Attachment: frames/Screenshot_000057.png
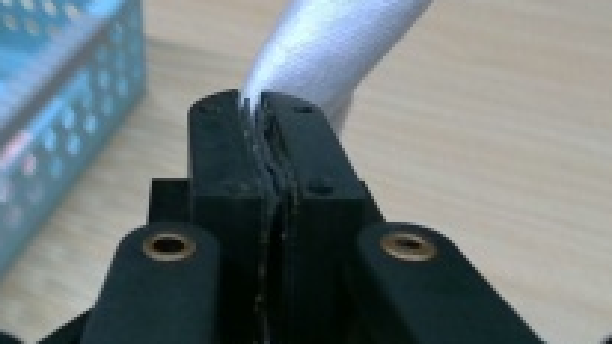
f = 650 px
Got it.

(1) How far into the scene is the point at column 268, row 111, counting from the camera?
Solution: 11 cm
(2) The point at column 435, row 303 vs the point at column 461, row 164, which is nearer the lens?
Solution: The point at column 435, row 303
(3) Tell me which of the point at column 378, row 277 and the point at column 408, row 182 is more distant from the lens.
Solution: The point at column 408, row 182
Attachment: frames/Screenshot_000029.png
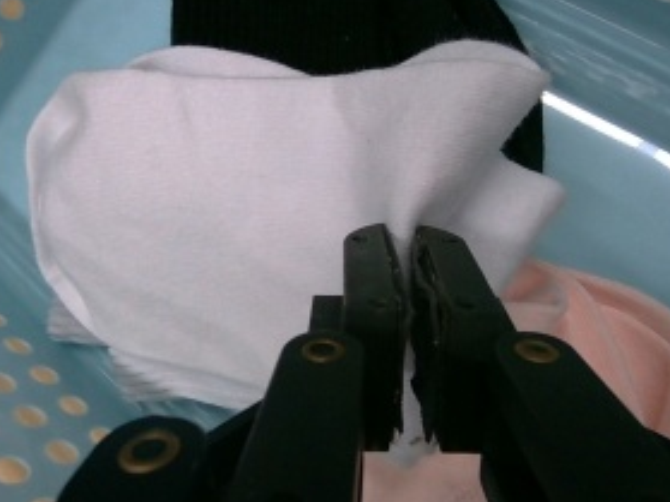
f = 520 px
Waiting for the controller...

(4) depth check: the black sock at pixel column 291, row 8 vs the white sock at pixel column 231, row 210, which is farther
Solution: The black sock
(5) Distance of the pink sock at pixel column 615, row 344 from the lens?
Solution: 13 cm
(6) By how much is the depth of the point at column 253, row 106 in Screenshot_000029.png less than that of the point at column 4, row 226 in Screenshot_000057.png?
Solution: 12 cm
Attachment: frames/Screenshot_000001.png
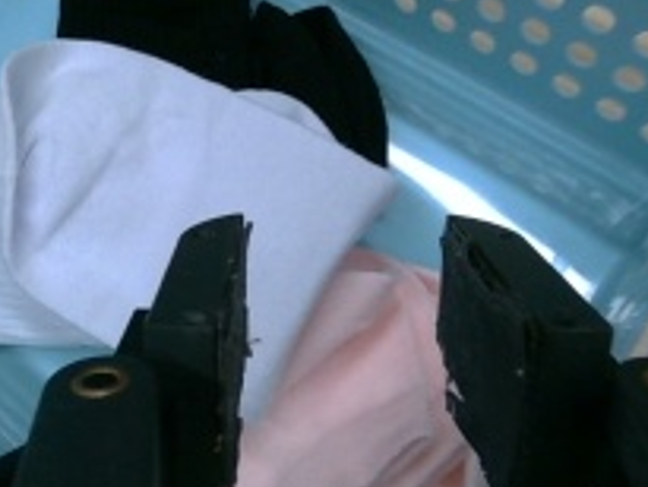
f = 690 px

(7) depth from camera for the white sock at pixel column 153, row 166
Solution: 20 cm
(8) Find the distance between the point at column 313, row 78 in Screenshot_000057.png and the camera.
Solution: 12 cm
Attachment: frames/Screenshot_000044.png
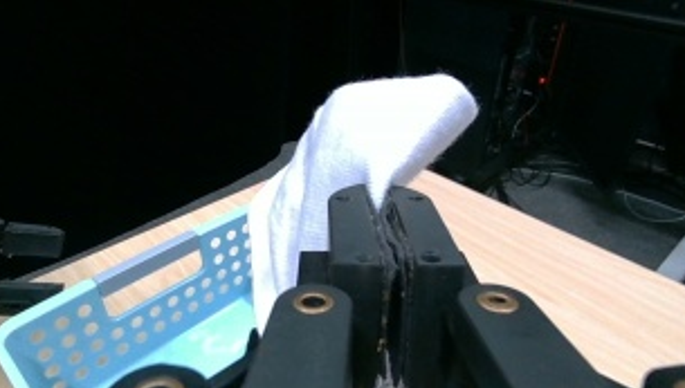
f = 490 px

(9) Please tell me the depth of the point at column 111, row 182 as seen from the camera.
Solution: 125 cm
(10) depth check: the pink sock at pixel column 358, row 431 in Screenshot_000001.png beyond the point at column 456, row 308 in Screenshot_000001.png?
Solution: Yes
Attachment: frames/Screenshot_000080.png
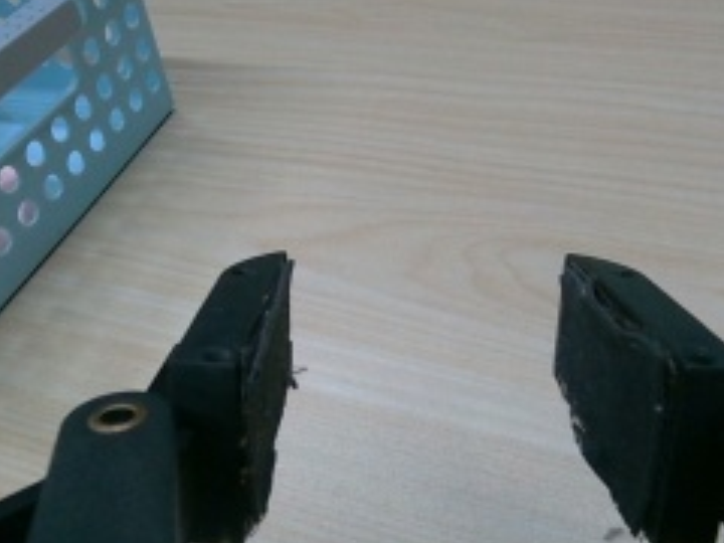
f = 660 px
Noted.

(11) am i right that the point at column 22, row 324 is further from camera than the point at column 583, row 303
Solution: Yes
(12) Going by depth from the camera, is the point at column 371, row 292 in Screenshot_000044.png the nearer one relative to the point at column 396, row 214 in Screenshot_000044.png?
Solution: Yes
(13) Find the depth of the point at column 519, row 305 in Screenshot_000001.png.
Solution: 8 cm
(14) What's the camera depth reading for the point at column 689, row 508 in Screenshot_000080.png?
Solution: 7 cm
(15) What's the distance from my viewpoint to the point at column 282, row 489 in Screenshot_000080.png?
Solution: 18 cm
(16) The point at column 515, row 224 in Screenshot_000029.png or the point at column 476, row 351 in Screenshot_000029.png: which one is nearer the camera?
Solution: The point at column 476, row 351 in Screenshot_000029.png
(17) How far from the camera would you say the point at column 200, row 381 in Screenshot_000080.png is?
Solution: 7 cm
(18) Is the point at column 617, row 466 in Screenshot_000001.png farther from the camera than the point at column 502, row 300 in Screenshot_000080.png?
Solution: No
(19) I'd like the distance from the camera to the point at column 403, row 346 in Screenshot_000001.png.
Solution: 19 cm
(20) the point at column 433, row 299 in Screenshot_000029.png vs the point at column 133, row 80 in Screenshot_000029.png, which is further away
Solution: The point at column 133, row 80 in Screenshot_000029.png
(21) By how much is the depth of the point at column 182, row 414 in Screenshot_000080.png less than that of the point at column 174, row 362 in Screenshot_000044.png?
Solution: 29 cm
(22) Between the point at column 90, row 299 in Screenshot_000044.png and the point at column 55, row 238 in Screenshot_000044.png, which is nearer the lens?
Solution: The point at column 90, row 299 in Screenshot_000044.png
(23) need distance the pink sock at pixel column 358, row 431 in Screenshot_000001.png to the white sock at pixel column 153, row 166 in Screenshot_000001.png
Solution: 9 cm
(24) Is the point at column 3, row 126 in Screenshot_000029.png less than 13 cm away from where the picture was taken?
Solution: No
